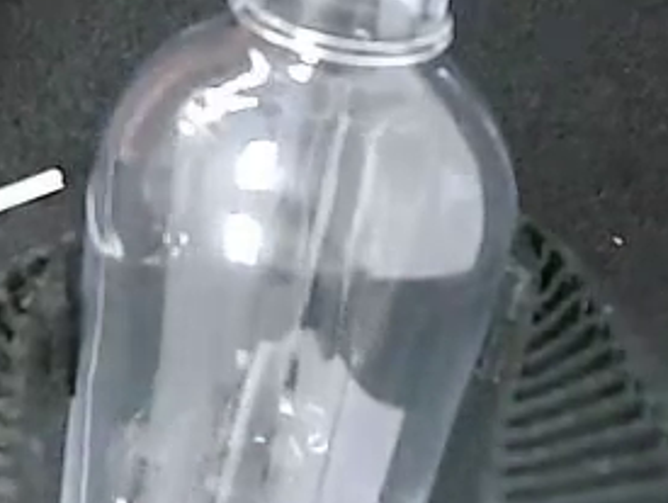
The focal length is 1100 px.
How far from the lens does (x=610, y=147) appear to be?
19.6 cm

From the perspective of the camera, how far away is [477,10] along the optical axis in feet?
0.63

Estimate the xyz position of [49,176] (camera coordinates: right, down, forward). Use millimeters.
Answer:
(-48, -13, 185)

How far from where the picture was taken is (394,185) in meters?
0.12

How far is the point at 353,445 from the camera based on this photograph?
0.12 meters

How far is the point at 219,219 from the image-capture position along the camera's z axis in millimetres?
114

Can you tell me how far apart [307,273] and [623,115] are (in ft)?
0.33

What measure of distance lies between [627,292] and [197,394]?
0.10 m

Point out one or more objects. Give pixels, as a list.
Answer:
- clear uncapped bottle (285, 283)

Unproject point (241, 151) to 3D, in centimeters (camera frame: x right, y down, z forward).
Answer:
(-1.0, -1.0, 11.4)

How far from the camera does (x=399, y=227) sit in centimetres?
11.6

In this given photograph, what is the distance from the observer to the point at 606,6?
0.19 metres

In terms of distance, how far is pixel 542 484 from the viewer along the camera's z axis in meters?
0.09

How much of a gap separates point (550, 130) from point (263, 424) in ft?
0.31
